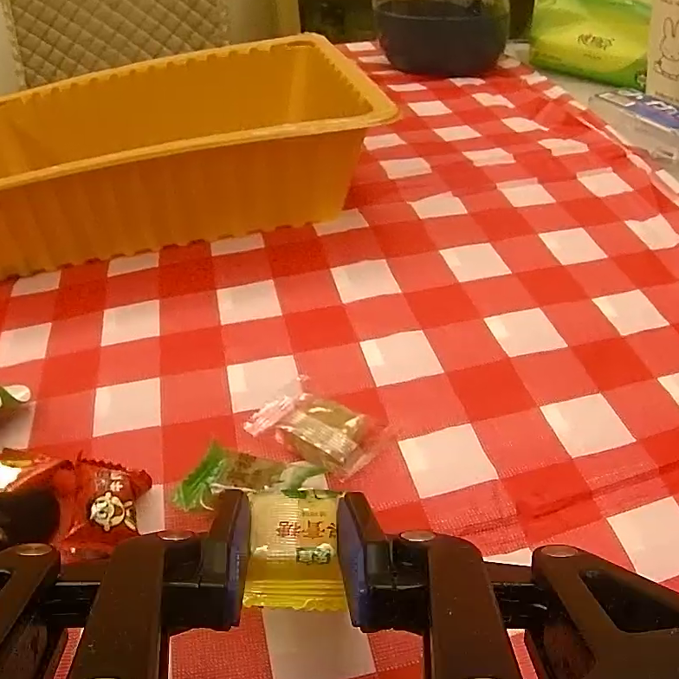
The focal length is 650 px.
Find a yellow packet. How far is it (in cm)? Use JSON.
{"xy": [292, 572], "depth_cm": 12.8}
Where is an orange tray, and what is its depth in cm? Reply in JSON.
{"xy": [205, 145], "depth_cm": 28.3}
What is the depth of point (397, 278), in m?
0.302
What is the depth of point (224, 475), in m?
0.203
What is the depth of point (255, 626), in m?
0.175
